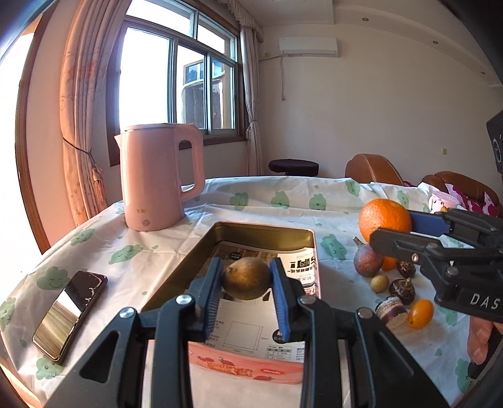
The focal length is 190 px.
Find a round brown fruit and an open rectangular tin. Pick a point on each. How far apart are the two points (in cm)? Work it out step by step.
Round brown fruit: at (247, 278), depth: about 10.0 cm
Open rectangular tin: at (201, 248), depth: about 25.4 cm
Difference across the image: about 6.2 cm
Depth difference = 25.4 - 10.0 = 15.4 cm
Distance = sqrt(difference across the image^2 + depth difference^2) = sqrt(6.2^2 + 15.4^2) = 16.6 cm
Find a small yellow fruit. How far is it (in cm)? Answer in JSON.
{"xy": [379, 283], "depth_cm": 18.8}
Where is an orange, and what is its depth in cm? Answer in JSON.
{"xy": [384, 220], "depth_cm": 10.9}
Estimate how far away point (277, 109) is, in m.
2.329
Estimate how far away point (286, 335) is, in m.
0.066
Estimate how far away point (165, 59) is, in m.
1.050
